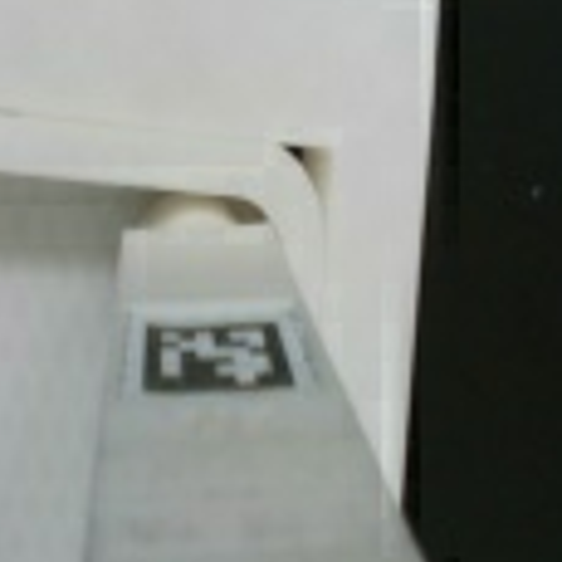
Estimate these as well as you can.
From the camera, how far is the surface at [212, 80]? [millimeters] Digits only.

159

Can you tell if the surface at [544, 217] is closer to the camera than the surface at [354, 281]? Return a boolean.

false

For the surface at [486, 315] and the surface at [373, 408], how much farther from the camera is the first? [millimeters] Digits only.

34

Please report the distance between the lens and the surface at [36, 466]. [millimeters] Digits only.

187

